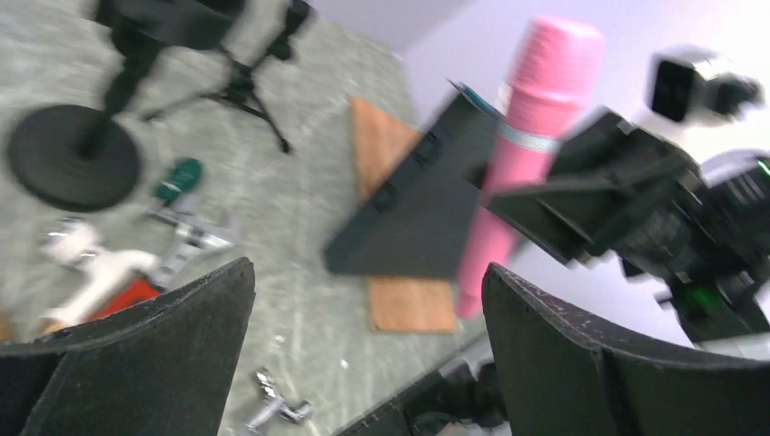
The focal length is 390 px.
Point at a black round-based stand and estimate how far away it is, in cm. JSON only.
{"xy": [78, 182], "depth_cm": 35.9}
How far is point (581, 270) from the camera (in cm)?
76.4
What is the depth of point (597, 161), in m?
0.29
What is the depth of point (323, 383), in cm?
50.0
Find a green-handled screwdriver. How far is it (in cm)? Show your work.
Location: (180, 182)
Opposite edges: (159, 209), (197, 159)
Apparent span = sqrt((197 - 159)^2 + (209 - 159)^2) = 63 px
True span ≈ 6.8 cm
Distance = focal length * true span / apparent span = 390 * 6.8 / 63 = 42.1 cm
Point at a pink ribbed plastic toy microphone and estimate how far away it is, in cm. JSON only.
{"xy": [554, 72], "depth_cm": 21.4}
